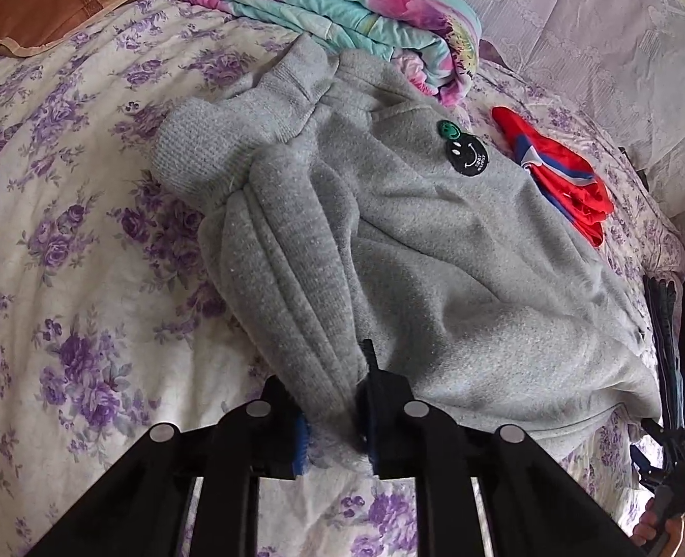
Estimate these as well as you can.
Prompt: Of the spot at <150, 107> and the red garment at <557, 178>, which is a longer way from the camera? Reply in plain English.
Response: In terms of distance to the camera, between the spot at <150, 107> and the red garment at <557, 178> the larger belongs to the red garment at <557, 178>.

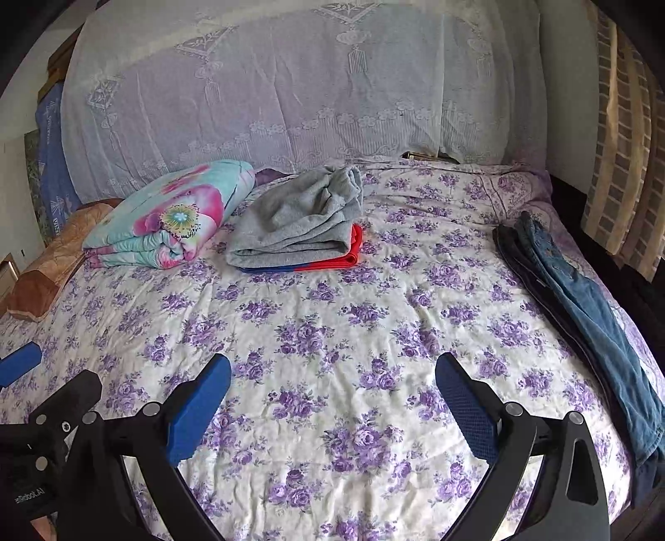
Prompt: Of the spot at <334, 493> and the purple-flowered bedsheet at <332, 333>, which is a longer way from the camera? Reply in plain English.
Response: In terms of distance to the camera, between the spot at <334, 493> and the purple-flowered bedsheet at <332, 333> the larger belongs to the purple-flowered bedsheet at <332, 333>.

